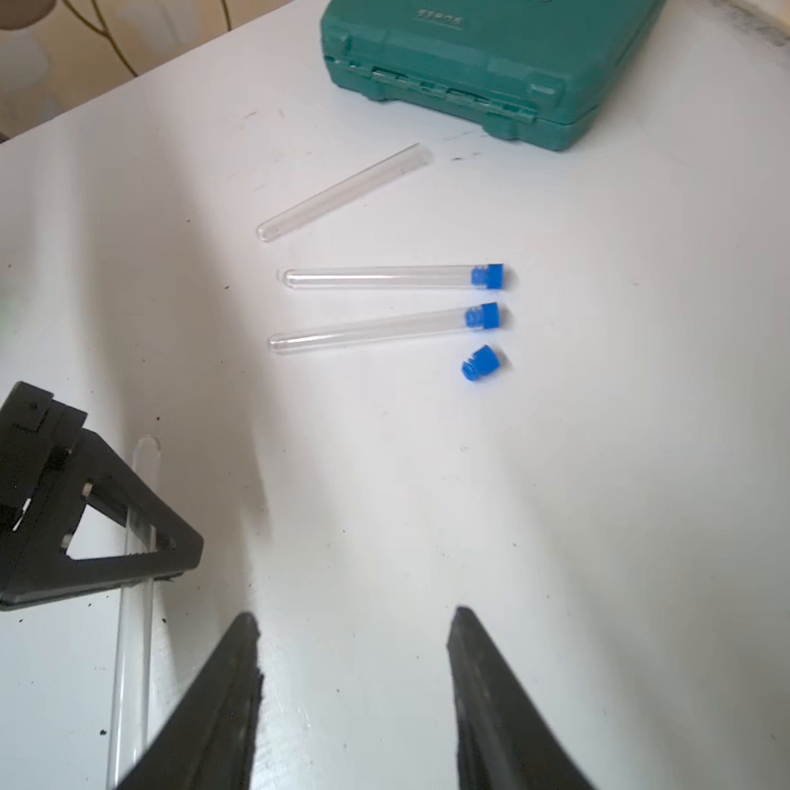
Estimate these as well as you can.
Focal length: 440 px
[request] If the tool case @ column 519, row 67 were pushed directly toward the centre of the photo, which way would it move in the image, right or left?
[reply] left
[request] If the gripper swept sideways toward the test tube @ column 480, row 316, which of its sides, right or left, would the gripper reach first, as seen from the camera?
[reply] left
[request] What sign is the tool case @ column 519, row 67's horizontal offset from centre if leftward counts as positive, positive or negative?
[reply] negative
